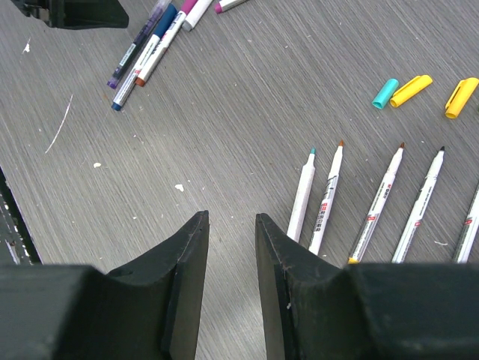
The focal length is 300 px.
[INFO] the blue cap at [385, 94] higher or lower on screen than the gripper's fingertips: higher
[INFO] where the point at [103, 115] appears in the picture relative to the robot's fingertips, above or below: above
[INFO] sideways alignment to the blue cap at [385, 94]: 15 cm to the right
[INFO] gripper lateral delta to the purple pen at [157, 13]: 9 cm to the left
